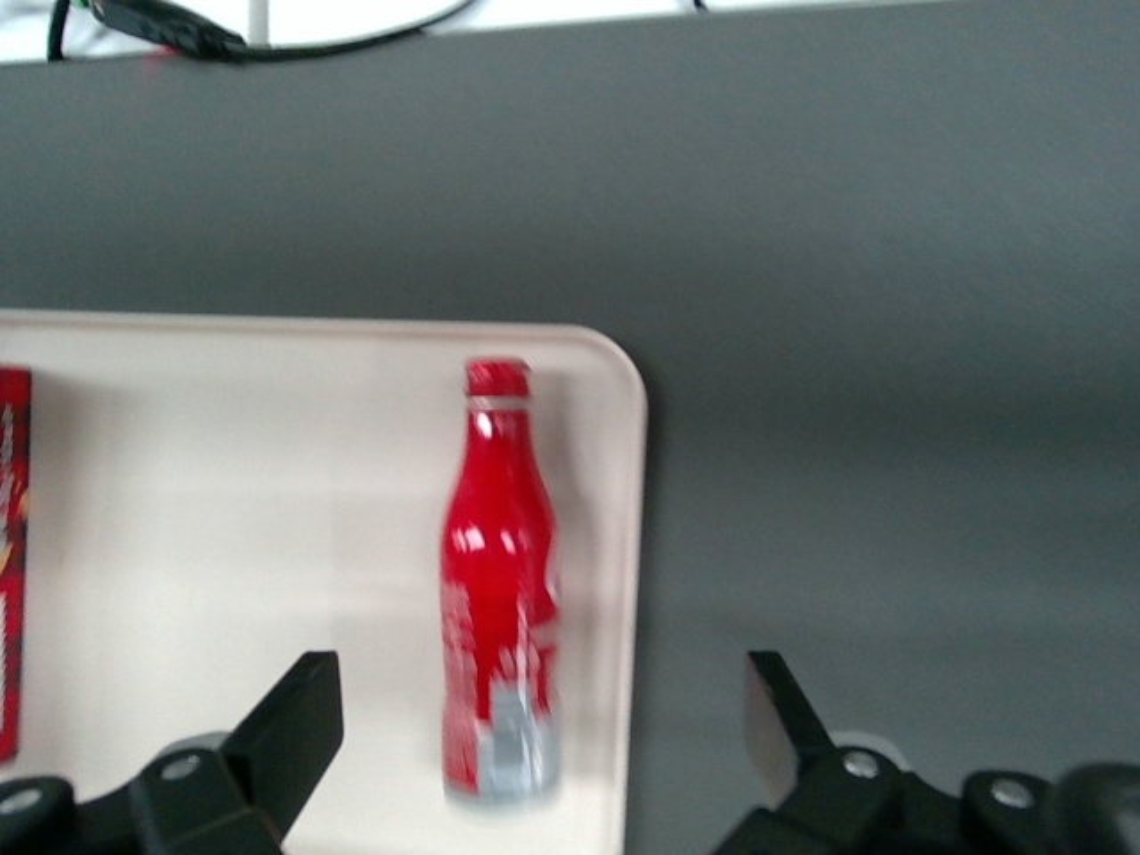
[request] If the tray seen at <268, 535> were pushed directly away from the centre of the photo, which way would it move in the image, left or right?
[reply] left
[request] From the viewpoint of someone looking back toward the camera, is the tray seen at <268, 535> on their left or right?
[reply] right
